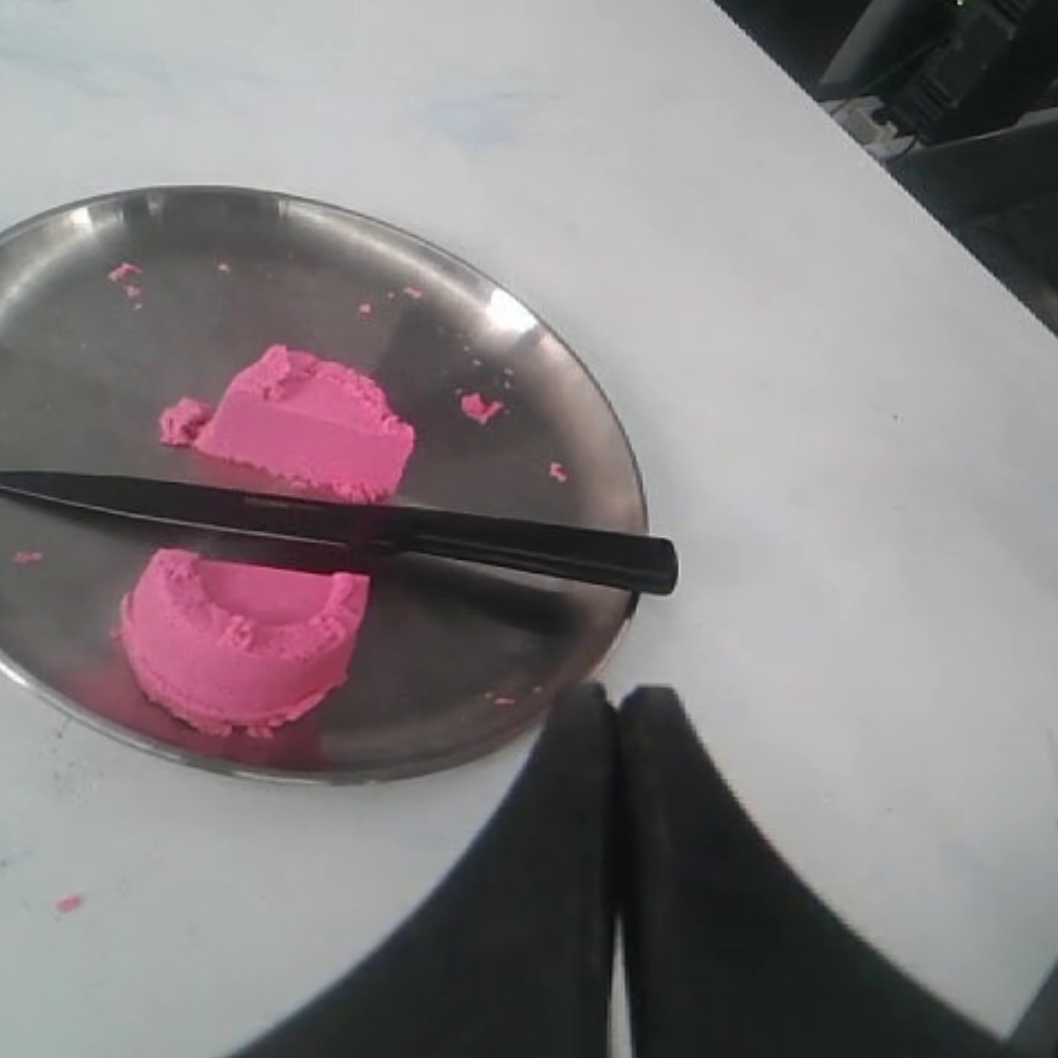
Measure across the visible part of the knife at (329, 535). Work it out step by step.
Physical size ≈ 21.3 cm
Opposite edges: (38, 504), (677, 574)
Size in the image = √((677 − 38)² + (574 − 504)²) = 643 px
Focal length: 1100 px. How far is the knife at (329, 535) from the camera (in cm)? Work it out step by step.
Depth = focal length × physical size / size in the image = 1100 × 21.3 / 643 = 36.4 cm
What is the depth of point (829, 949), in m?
0.071
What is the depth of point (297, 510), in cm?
37.7
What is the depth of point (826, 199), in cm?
74.6
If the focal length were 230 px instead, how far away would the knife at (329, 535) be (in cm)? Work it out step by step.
Depth = focal length × physical size / size in the image = 230 × 21.3 / 643 = 7.6 cm
